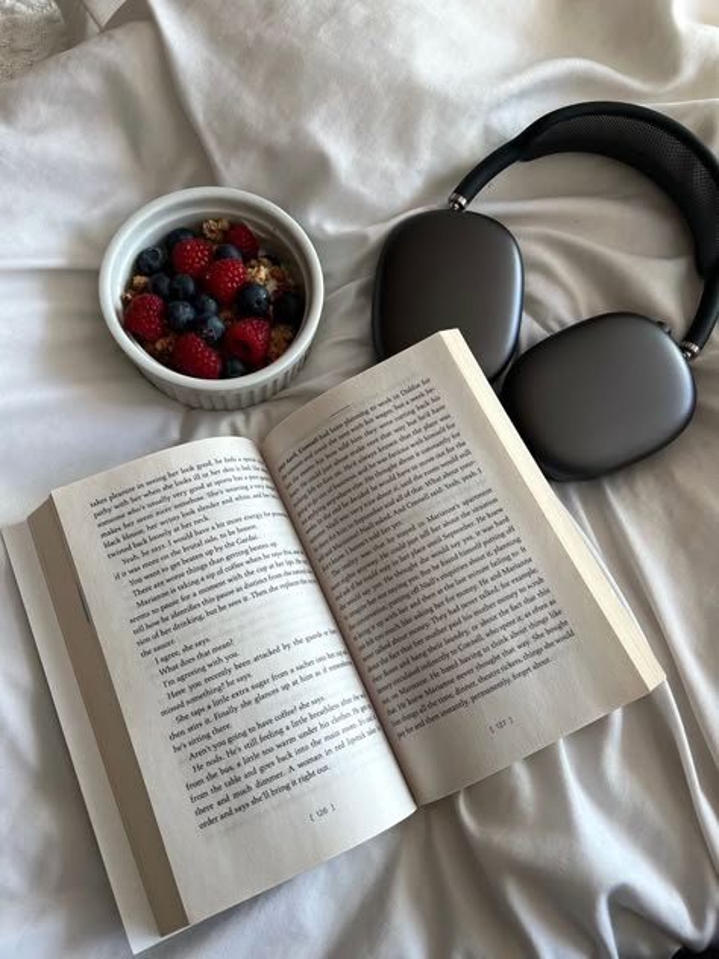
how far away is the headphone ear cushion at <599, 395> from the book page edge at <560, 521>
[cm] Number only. 6.7
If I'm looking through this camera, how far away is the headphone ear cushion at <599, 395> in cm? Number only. 57.1
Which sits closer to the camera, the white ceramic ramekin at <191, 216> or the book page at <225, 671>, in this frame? book page
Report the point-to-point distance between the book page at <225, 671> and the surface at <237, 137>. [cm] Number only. 25.9
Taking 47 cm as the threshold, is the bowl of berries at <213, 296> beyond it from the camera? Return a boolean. true
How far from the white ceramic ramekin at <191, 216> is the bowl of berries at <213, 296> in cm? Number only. 4.6
